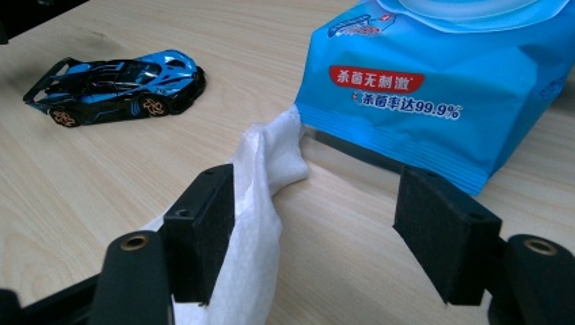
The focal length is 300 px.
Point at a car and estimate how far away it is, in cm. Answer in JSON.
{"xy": [148, 85], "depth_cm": 24.2}
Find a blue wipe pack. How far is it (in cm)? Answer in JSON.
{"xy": [431, 90], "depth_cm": 13.0}
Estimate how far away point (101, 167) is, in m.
0.22
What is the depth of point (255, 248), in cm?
12.3
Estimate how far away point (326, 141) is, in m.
0.19
